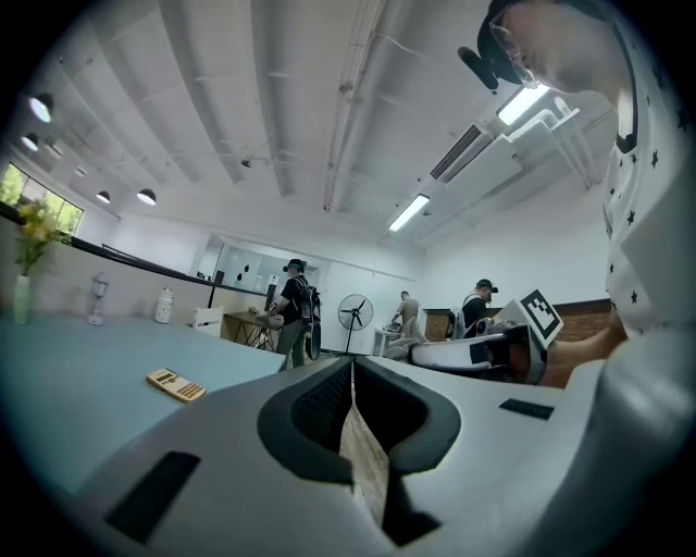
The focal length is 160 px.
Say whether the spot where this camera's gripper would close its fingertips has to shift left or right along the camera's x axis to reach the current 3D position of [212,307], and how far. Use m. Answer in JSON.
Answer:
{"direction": "left", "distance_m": 1.241}

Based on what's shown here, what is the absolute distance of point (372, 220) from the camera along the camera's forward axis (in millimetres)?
4289

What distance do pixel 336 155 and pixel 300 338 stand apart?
281.6 centimetres

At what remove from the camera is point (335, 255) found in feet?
13.192

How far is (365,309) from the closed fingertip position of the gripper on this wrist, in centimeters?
356.4

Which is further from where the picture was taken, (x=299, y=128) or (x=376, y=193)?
(x=376, y=193)

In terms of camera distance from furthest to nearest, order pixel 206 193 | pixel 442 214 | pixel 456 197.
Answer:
pixel 206 193 > pixel 442 214 > pixel 456 197

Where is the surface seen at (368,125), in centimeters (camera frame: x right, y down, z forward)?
(27.9, -220.1, 190.4)

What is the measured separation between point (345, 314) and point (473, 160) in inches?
133.65

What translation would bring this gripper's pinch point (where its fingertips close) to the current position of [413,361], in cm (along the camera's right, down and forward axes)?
(5.8, 3.4, 3.9)

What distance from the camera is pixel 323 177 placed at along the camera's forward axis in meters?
3.236

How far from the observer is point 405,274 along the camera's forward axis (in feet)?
13.918

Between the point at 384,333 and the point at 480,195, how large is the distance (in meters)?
3.206

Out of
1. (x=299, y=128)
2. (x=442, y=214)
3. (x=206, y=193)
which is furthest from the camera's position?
(x=206, y=193)

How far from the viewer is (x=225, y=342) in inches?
28.33

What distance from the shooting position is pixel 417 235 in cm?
415.1

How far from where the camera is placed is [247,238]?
12.053 ft

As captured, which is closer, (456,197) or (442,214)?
(456,197)

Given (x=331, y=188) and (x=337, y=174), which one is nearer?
(x=337, y=174)

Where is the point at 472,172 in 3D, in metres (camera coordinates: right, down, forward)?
(1.875, -1.572, 1.904)

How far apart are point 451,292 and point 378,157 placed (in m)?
2.992

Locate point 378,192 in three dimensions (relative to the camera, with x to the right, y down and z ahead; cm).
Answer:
(63.2, -177.1, 322.5)

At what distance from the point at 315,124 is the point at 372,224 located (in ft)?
9.150

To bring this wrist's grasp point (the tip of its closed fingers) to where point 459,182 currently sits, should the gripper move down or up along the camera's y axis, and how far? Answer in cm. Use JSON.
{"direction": "up", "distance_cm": 158.4}

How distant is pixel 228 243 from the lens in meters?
4.744

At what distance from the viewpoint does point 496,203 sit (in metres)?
2.172

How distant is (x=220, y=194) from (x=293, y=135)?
2.953 meters
